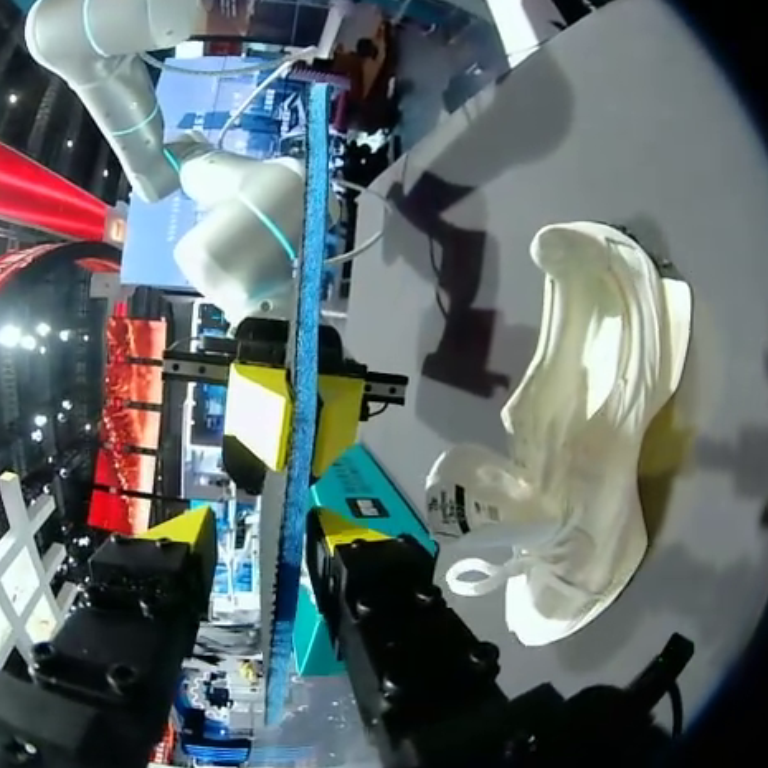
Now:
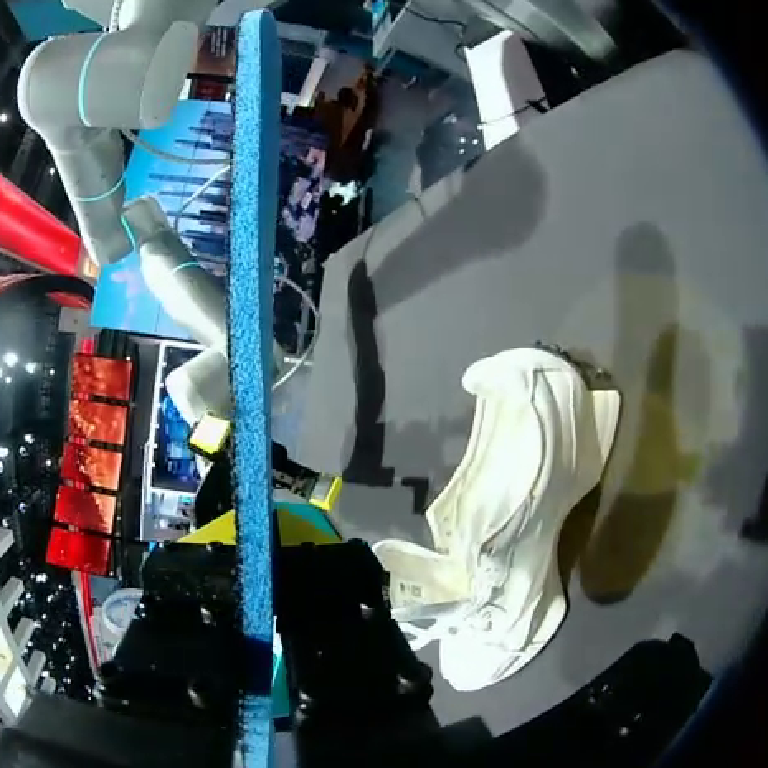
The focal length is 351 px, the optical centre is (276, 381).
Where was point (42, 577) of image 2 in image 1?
[84, 540]
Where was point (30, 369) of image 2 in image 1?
[64, 337]
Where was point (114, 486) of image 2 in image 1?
[154, 445]
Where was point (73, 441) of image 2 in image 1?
[111, 404]
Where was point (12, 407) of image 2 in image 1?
[48, 376]
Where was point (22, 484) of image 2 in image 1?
[62, 451]
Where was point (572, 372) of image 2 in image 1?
[642, 252]
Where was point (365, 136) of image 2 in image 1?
[389, 84]
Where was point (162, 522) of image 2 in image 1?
[202, 480]
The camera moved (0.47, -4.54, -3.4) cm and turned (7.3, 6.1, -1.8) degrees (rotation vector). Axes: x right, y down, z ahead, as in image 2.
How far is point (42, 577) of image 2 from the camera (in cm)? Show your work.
In image 1: (84, 540)
Lens distortion: too large to triangulate
Depth by eye ≈ 518.7 cm
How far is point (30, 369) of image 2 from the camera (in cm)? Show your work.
In image 1: (64, 337)
Lens distortion: too large to triangulate
Depth by eye ≈ 532.4 cm
